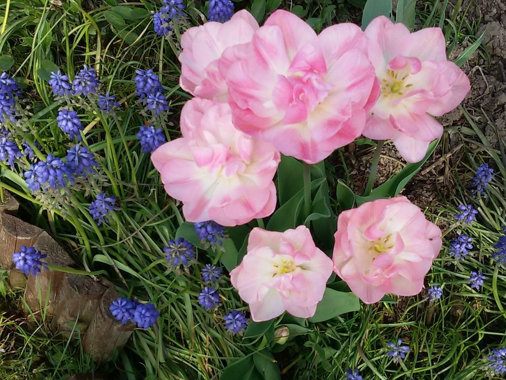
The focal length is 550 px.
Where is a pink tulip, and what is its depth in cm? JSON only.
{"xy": [300, 85], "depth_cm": 36.4}
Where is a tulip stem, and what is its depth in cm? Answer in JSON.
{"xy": [307, 190], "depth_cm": 49.7}
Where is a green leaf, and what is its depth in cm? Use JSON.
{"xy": [398, 179], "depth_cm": 57.4}
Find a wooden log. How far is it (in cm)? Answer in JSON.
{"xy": [46, 279], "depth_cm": 67.9}
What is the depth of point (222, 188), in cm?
43.1
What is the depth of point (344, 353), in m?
0.683
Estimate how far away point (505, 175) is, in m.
0.753
